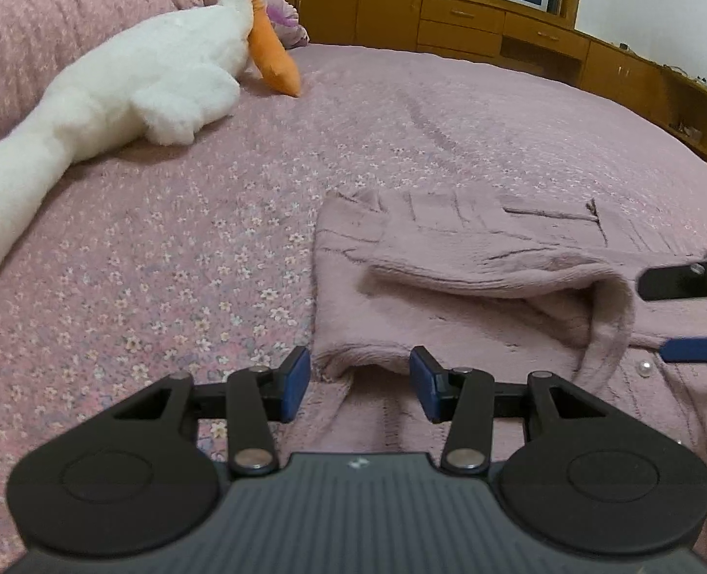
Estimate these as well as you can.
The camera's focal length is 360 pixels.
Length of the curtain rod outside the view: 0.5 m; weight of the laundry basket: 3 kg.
Query: How far away does the long white plush goose at 124,88 sit from the point where this was shot? Answer in a sentence.
Result: Seen from the camera, the long white plush goose at 124,88 lies at a depth of 34.6 centimetres.
Query: Depth of the pink flowered bedspread at 183,258 from the viewer? Answer in a sentence.
Result: Relative to the camera, the pink flowered bedspread at 183,258 sits at a depth of 25.9 centimetres.
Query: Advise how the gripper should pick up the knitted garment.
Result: Pinch a folded edge gently and lift slowly so the knit doesn't stretch or snag.
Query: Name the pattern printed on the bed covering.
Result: Small pale flowers
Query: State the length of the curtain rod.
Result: 0.5 m
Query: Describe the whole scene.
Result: A dusty-pink knitted garment lies partly folded on a bed with a pink floral cover, in front of a black gripper with blue-tipped fingers. A white plush toy with an orange part lies at the upper left. Wooden cabinets and drawers stand in the background.
Query: What's the length of the vector from the long white plush goose at 124,88 to the pink flowered bedspread at 183,258? Answer in a sentence.
Result: The straight-line distance between the long white plush goose at 124,88 and the pink flowered bedspread at 183,258 is 29.7 centimetres.
